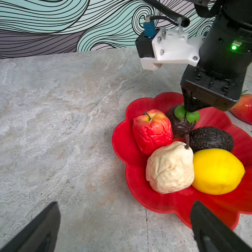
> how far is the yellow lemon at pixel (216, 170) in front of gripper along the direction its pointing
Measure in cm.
10.8 cm
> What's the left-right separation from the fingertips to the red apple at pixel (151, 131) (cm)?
right: 4.7 cm
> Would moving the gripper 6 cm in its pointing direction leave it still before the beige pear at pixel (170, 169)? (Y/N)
Y
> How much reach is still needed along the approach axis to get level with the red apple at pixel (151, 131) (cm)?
16.3 cm
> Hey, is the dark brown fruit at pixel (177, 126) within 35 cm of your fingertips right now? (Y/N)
Y
